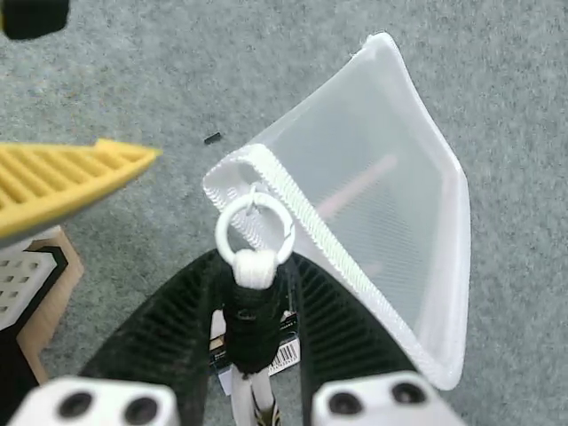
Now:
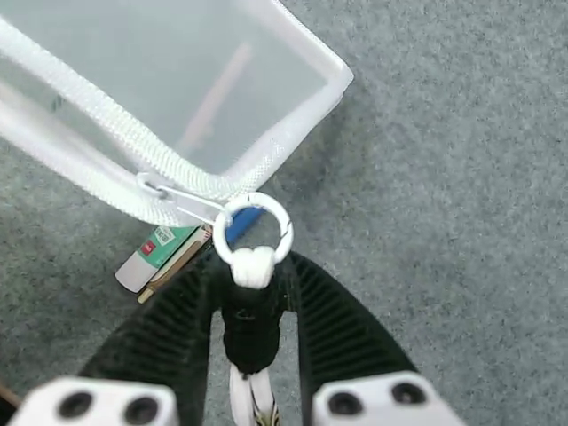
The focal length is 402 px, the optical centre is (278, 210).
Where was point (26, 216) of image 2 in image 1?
[139, 227]
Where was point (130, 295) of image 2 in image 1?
hidden
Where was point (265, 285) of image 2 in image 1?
moved
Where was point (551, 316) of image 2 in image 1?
out of view
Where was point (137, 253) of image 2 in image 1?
hidden
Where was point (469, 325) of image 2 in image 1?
out of view
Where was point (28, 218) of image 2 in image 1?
[141, 229]
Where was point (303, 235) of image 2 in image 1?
hidden
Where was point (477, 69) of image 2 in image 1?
out of view
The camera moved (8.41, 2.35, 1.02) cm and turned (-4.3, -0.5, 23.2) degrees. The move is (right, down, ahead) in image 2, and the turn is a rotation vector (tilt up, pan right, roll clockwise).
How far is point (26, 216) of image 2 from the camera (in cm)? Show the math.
In image 1: (139, 227)
Lens distortion: small
Without the rotation = (139, 227) rotated by (4.3, 0.5, -23.2) degrees = (155, 250)
Parallax in x = 155 - 26 = 129 px
Pixels from centre = 155 - 278 = -123 px
Depth = (focal length * move right - pixels from centre * move ahead) / parallax = (402 * 8.41 - (-123) * 1.02) / 129 = (3380.82 - (-125.46)) / 129 = 3506.28 / 129 = 27.2 cm
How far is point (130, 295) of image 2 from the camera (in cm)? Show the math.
In image 1: hidden, so can't triangulate
Depth by eye: about 27.9 cm
